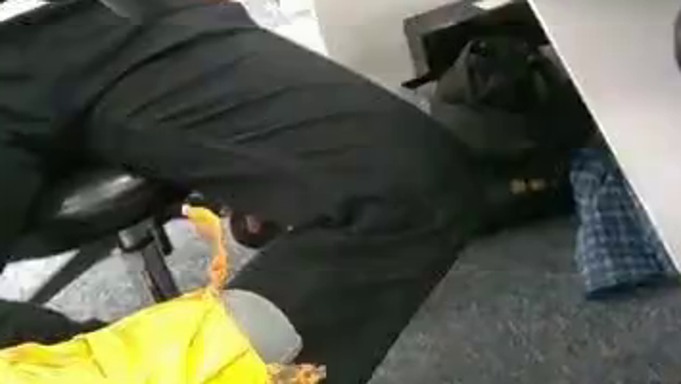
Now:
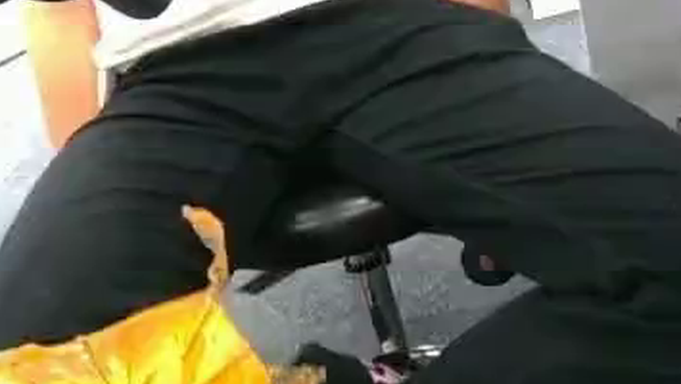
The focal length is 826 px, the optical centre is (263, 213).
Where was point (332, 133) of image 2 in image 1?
[88, 117]
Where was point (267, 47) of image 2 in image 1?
[11, 45]
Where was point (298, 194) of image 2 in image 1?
[60, 182]
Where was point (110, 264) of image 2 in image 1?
out of view
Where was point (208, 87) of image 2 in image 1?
out of view
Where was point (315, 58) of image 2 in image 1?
[59, 52]
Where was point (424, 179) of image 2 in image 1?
[172, 150]
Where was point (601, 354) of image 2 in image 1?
[336, 275]
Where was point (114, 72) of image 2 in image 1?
out of view
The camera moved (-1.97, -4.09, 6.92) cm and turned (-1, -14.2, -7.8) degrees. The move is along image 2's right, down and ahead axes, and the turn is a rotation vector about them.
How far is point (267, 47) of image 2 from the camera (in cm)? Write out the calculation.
Same point in image 1: (11, 45)
Lens distortion: small
Without the rotation = (11, 45) rotated by (1, 14.2, 7.8) degrees = (247, 19)
Parallax in y = 19 - 47 = -28 px
Pixels from centre = 19 - 213 = -194 px
Depth = (focal length · move down - pixels from centre · move ahead) / parallax = (826 · (-4.09) - (-194) · 6.92) / (-28) = (-3378.34 - (-1342.48)) / (-28) = -2035.86 / (-28) = 72.7 cm
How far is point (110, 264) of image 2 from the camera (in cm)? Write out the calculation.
Same point in image 1: out of view, so can't triangulate
Depth by eye ≈ 62.6 cm
